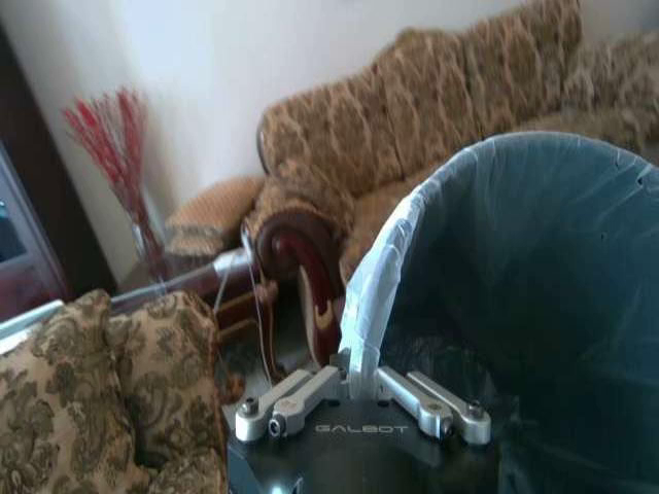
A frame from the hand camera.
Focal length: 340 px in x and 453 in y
Q: In this photo, does point (214, 445) lie less than 2 ft from the point the shot was taken from?
A: No
Q: Is point (175, 444) less than 2 ft out from the lens?
A: No
Q: camera to point (393, 189) distance pls
A: Maybe 6.2 ft.
Q: What's the camera's distance to point (207, 213)?
A: About 5.7 ft.
